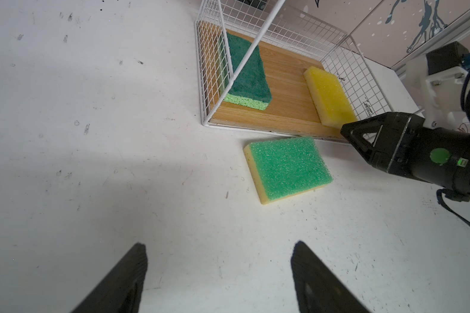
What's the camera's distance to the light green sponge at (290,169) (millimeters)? 259
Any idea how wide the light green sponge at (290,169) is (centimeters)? 7.0
